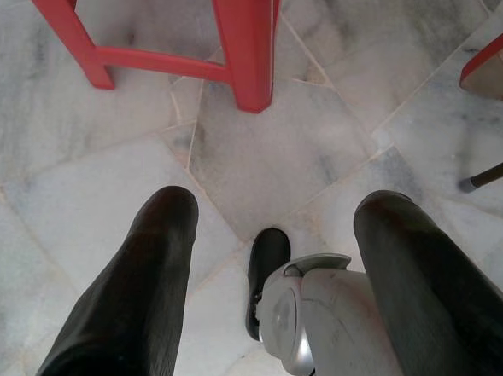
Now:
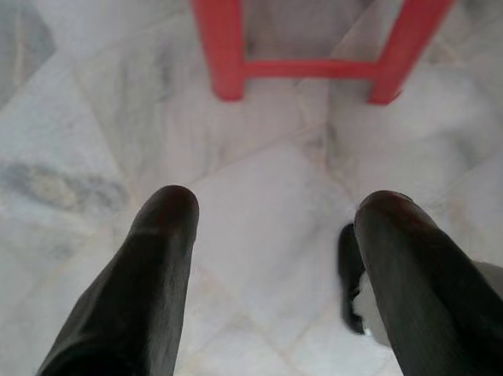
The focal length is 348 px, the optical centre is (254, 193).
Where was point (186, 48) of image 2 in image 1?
hidden
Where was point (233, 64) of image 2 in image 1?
[82, 46]
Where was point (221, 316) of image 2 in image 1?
[64, 309]
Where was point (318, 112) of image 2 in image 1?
[190, 111]
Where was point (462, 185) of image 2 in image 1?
[320, 200]
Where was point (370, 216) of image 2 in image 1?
on the gripper
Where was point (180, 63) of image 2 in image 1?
[57, 43]
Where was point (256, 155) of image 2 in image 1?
[122, 146]
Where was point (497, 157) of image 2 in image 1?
[354, 176]
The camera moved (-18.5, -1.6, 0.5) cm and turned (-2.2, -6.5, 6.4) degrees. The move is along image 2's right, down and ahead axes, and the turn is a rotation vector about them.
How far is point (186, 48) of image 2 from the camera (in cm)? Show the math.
Same point in image 1: hidden, so can't triangulate
Depth by eye ≈ 67.2 cm
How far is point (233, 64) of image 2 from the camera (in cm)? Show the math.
Same point in image 1: (82, 46)
Lens distortion: small
With the camera's turn undone = (82, 46) rotated by (2.2, 6.5, -6.4) degrees = (111, 55)
Disparity in x = 111 − 233 = -122 px
Pixels from centre = 111 − 254 = -143 px
Depth = (focal length × move right − pixels from centre × move ahead) / disparity = (348 × (-18.5) − (-143) × 0.5) / (-122) = (-6438 − (-71.5)) / (-122) = -6366.5 / (-122) = 52.2 cm
